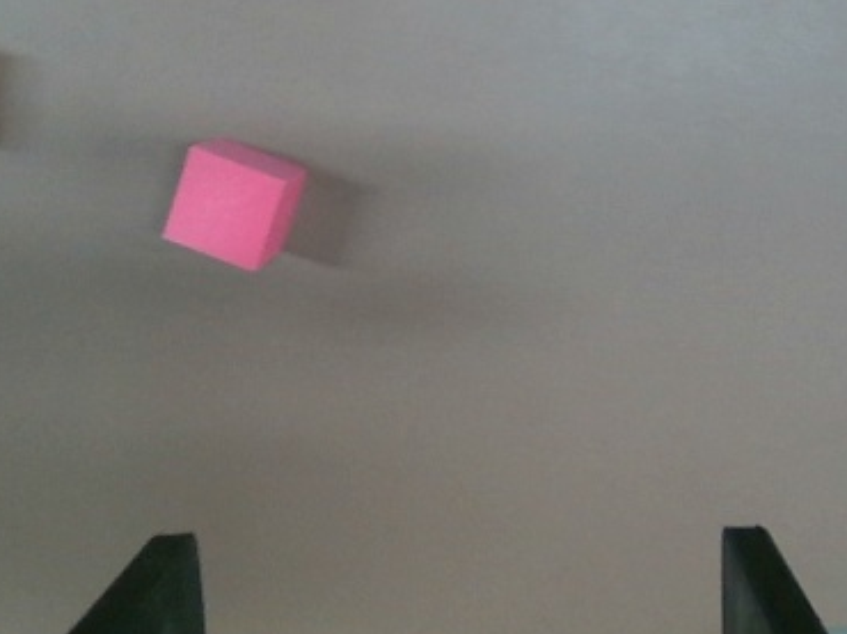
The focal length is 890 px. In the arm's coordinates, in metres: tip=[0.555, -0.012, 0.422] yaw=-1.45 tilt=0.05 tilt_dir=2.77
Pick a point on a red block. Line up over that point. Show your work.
Red block: pixel (234, 204)
Going straight down, the gripper lands at: (517, 203)
Error right in the picture ~ -0.168 m
Error up in the picture ~ 0.008 m
Picture right, in the arm's axes = (cos(yaw), sin(yaw)) = (cos(-1.45), sin(-1.45)) = (0.121, -0.993)
Picture up, in the arm's axes = (-sin(yaw), cos(yaw)) = (0.993, 0.121)
Move = error right * picture right + error up * picture up = -0.168 * (0.121, -0.993) + 0.008 * (0.993, 0.121) = (-0.012, 0.168) m
New position = tip + move = (0.555, -0.012) + (-0.012, 0.168) = (0.543, 0.156) m
Distance to move = sqrt((-0.012)**2 + 0.168**2) = 0.168 m
Already lined up (within 0.02 m)? 0.168 >= 0.02, so no
